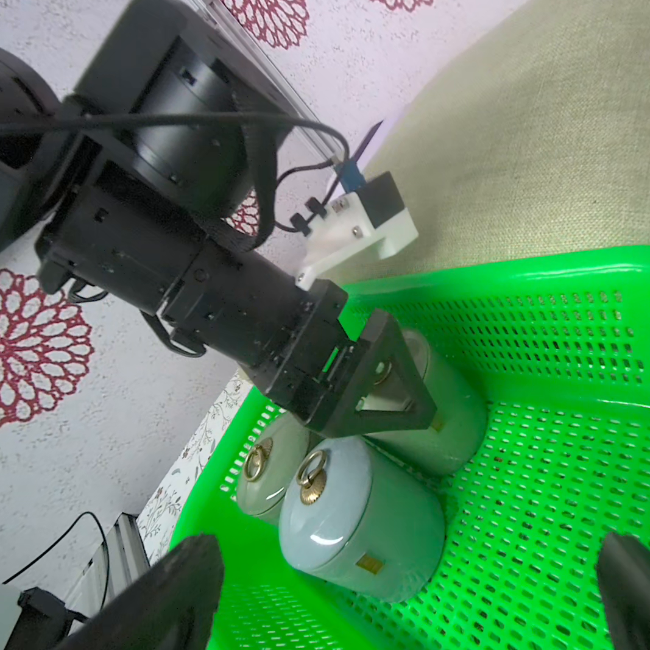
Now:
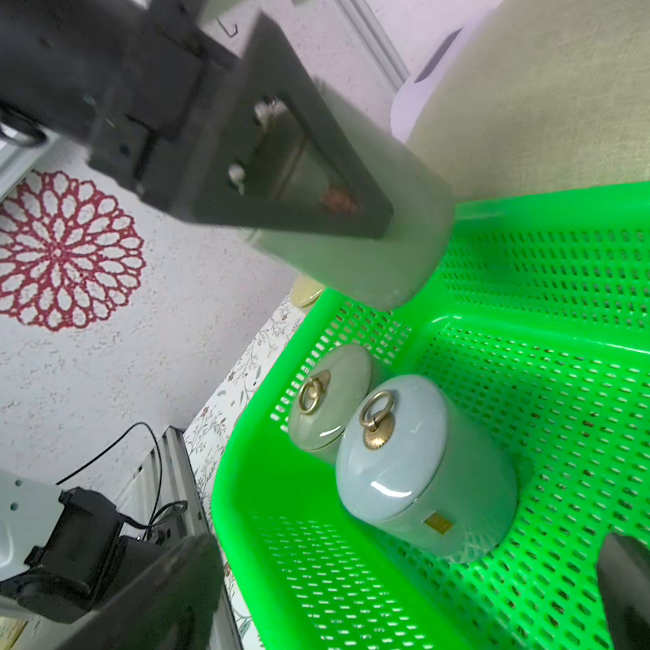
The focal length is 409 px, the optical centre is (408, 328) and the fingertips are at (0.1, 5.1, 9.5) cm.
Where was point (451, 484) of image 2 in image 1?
[381, 527]
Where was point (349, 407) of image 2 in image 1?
[290, 470]
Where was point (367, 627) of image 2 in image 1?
out of view
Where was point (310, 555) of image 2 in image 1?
[260, 616]
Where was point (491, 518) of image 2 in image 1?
[424, 556]
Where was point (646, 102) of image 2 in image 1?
[503, 199]
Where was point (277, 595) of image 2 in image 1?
out of view
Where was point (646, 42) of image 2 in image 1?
[500, 153]
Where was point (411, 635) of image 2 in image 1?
out of view
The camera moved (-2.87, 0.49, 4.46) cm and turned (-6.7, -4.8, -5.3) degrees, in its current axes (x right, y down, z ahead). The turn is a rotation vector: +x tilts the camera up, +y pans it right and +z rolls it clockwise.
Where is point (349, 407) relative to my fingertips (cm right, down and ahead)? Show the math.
Match in image 1: (290, 470)
Lens distortion: small
With the camera's turn undone = (290, 470) rotated by (6.7, 4.8, 5.3) degrees = (320, 407)
Disparity in x = 320 - 349 = -29 px
Pixels from centre = 320 - 408 = -88 px
Depth = (focal length × move right - pixels from centre × move ahead) / disparity = (409 × (-2.87) - (-88) × 4.46) / (-29) = (-1173.83 - (-392.48)) / (-29) = -781.35 / (-29) = 26.9 cm
Right of the camera ≈ -3.9 cm
Down from the camera ≈ 4.8 cm
Offset = (right, down, depth) - fingertips = (-3.9, 4.8, 26.9) - (0.1, 5.1, 9.5) = (-4.0, -0.3, 17.4) cm
Would the fingertips close on that exact spot? no
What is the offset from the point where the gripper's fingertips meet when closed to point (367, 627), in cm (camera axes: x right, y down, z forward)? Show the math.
Match in image 1: out of view, so can't triangulate
Depth ≈ 21.5 cm
Right of the camera ≈ -2.2 cm
Down from the camera ≈ 14.7 cm
Offset = (right, down, depth) - fingertips = (-2.2, 14.7, 21.5) - (0.1, 5.1, 9.5) = (-2.3, 9.6, 12.0) cm
Would the fingertips close on that exact spot? no
